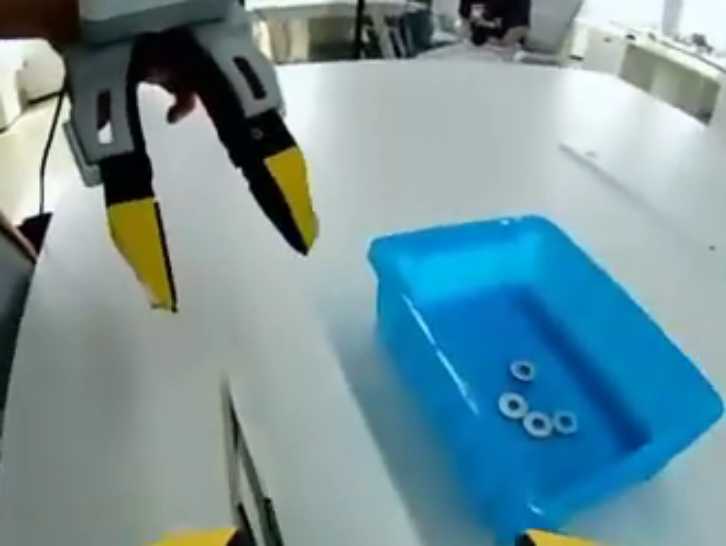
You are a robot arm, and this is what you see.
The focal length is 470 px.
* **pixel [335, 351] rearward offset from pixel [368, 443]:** 4.7 cm
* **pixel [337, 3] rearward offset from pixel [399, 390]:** 181.2 cm
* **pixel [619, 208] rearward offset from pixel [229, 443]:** 21.0 cm
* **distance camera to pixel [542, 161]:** 48.7 cm
